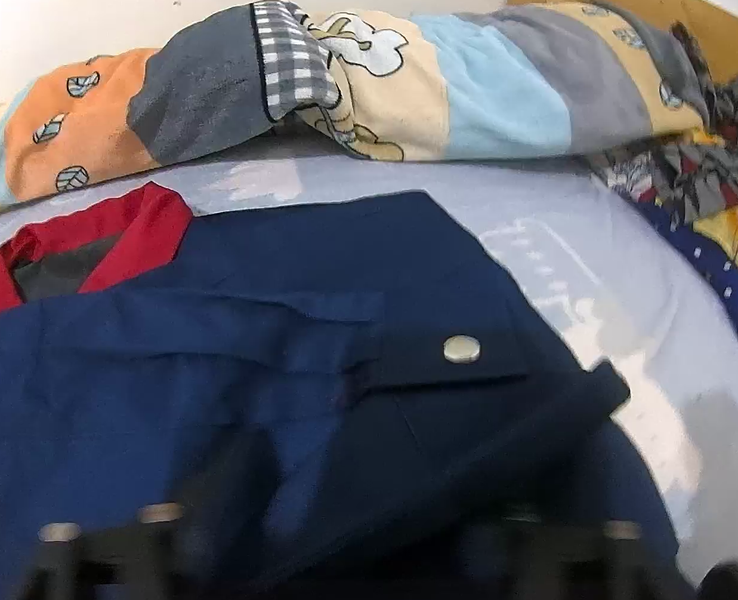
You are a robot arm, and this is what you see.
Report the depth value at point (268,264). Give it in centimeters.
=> Approximately 17.5 cm.
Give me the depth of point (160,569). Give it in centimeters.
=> It's roughly 4.7 cm from the lens.
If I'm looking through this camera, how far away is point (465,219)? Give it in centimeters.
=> It's roughly 25.8 cm from the lens.
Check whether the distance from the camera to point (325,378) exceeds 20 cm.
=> No
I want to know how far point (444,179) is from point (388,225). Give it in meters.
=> Just about 0.130 m.
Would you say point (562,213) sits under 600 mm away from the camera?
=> Yes
